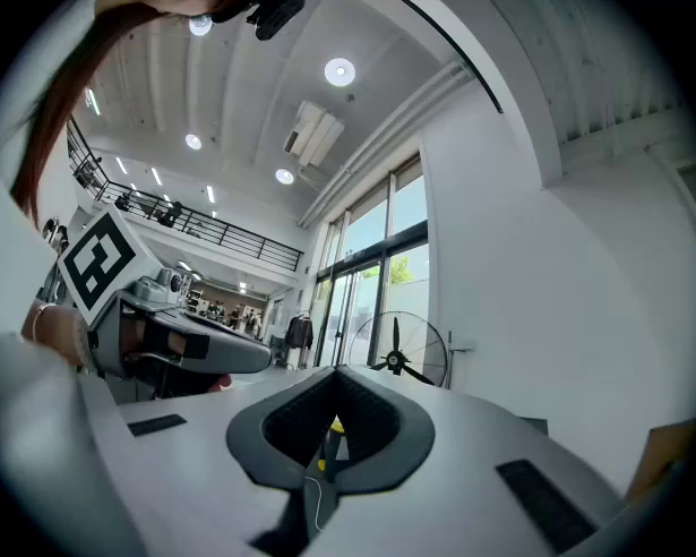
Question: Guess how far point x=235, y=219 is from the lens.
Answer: 4.34 metres

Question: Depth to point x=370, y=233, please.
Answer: 3.28 metres

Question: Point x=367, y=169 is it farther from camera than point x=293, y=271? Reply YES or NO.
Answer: NO

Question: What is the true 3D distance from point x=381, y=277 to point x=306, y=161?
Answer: 3.55 metres

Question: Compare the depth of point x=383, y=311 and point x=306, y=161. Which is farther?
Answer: point x=306, y=161

